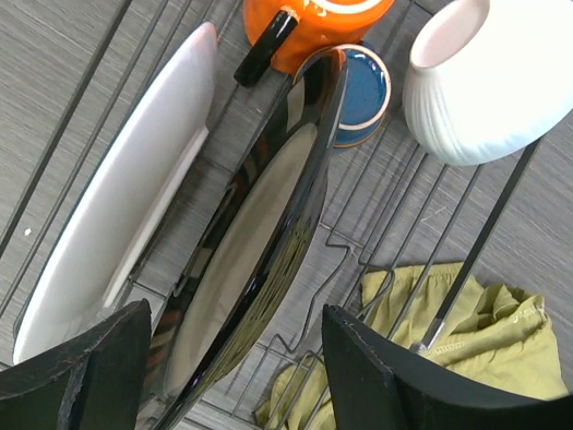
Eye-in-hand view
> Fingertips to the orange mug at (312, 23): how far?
0.193 m.
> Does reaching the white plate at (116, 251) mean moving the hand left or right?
Left.
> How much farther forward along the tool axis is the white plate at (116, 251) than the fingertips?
0.033 m.
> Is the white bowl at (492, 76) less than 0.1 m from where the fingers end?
No.
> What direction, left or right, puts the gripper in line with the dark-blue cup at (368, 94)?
Right.
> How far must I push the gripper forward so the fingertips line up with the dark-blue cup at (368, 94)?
0.156 m.
